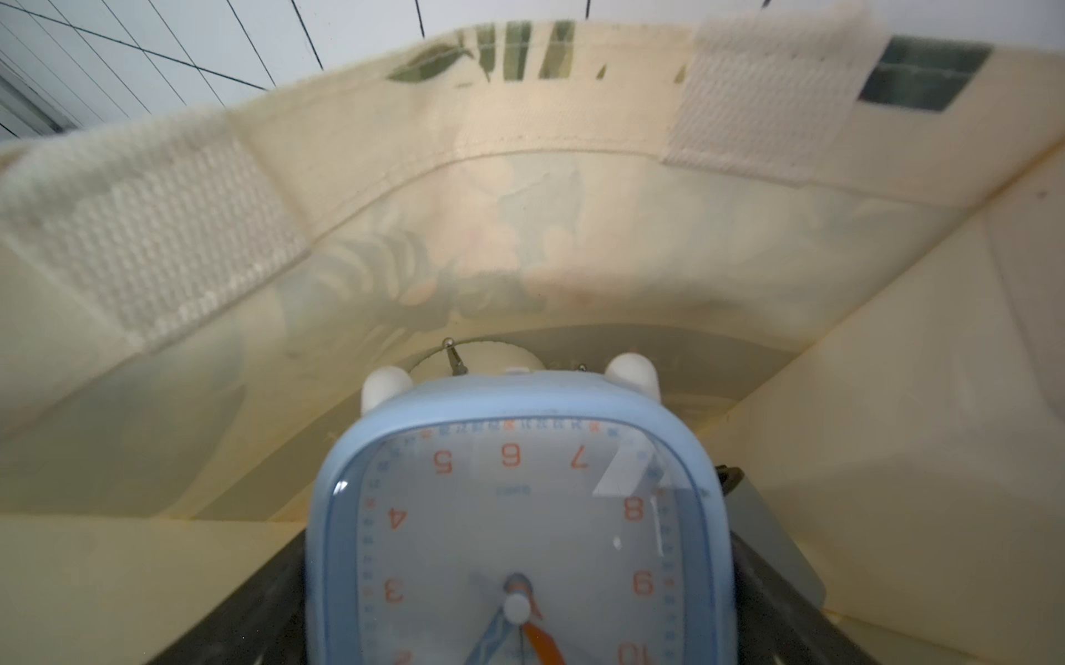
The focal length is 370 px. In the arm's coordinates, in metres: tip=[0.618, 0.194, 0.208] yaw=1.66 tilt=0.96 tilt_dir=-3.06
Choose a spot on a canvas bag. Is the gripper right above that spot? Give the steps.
Canvas bag: pixel (763, 199)
Spot straight below the gripper: (521, 544)
Offset right in the image ≈ 0.071 m
Offset up in the image ≈ 0.084 m
Image right, in the arm's axes = (cos(yaw), sin(yaw)) = (cos(1.66), sin(1.66)) = (-0.089, 0.996)
Image up, in the arm's axes = (-sin(yaw), cos(yaw)) = (-0.996, -0.089)
Move = offset right × image right + offset up × image up = 0.071 × (-0.089, 0.996) + 0.084 × (-0.996, -0.089) = (-0.090, 0.063) m
Target = tip + move = (0.618, 0.194) + (-0.090, 0.063) = (0.528, 0.257) m
Distance to move = √((-0.090)² + 0.063²) = 0.110 m
Lined up (within 0.02 m)? 0.110 ≥ 0.02, so no
